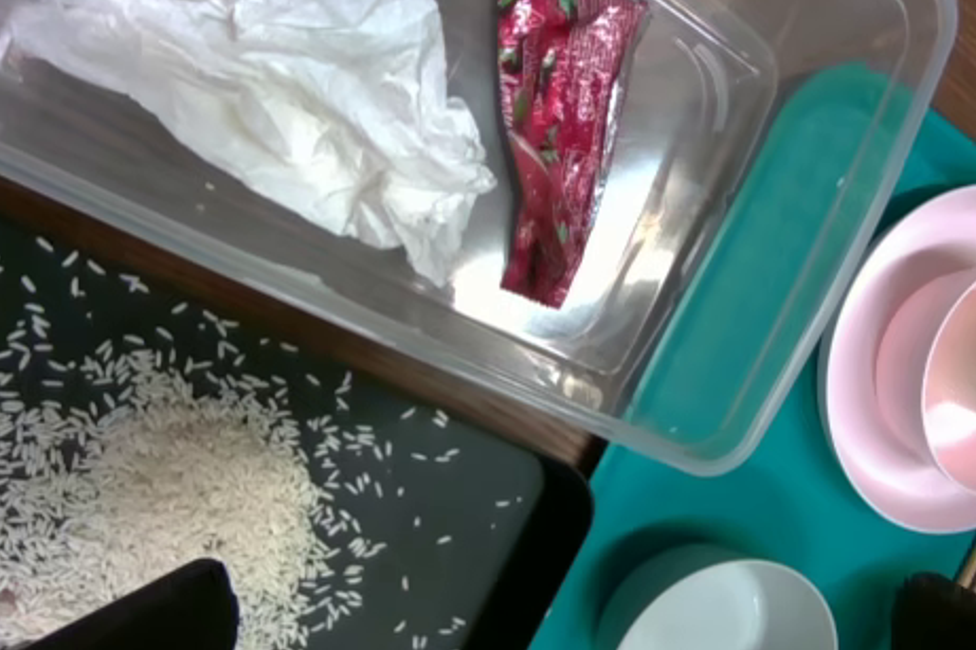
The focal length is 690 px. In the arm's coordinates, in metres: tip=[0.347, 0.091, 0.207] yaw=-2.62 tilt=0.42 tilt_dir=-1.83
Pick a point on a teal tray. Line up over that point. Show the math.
Teal tray: at (784, 511)
Going straight down, the gripper lands at: (416, 358)
Offset right in the image ~ 0.188 m
Offset up in the image ~ -0.090 m
Image right, in the arm's axes = (cos(yaw), sin(yaw)) = (cos(-2.62), sin(-2.62)) = (-0.867, -0.498)
Image up, in the arm's axes = (-sin(yaw), cos(yaw)) = (0.498, -0.867)
Move = offset right * image right + offset up * image up = 0.188 * (-0.867, -0.498) + (-0.090) * (0.498, -0.867) = (-0.208, -0.016) m
Target = tip + move = (0.347, 0.091) + (-0.208, -0.016) = (0.139, 0.075) m
Length of the move = sqrt((-0.208)**2 + (-0.016)**2) = 0.209 m
Already lined up (within 0.02 m)? 0.209 >= 0.02, so no
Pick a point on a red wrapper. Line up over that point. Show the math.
Red wrapper: at (572, 17)
Going straight down, the gripper lands at: (416, 358)
Offset right in the image ~ 0.057 m
Offset up in the image ~ 0.132 m
Image right, in the arm's axes = (cos(yaw), sin(yaw)) = (cos(-2.62), sin(-2.62)) = (-0.867, -0.498)
Image up, in the arm's axes = (-sin(yaw), cos(yaw)) = (0.498, -0.867)
Move = offset right * image right + offset up * image up = 0.057 * (-0.867, -0.498) + 0.132 * (0.498, -0.867) = (0.016, -0.143) m
Target = tip + move = (0.347, 0.091) + (0.016, -0.143) = (0.363, -0.052) m
Length of the move = sqrt(0.016**2 + (-0.143)**2) = 0.144 m
Already lined up (within 0.02 m)? 0.144 >= 0.02, so no
